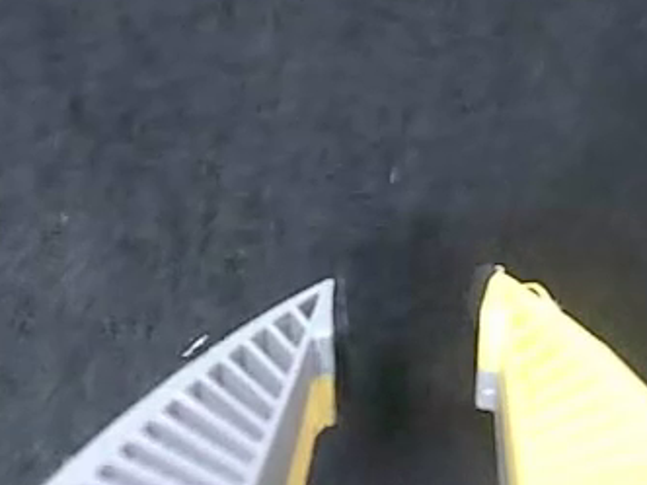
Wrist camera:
Q: Of the spot at (246, 224) and the spot at (269, 408), which has the smaller depth?
A: spot at (269, 408)
Q: distance from camera to the spot at (585, 24)? Give it in millimeters. Digits only.
A: 142
Q: So how far away from us is the spot at (88, 260) in this picture? Give it in millimeters. Digits only.
A: 143
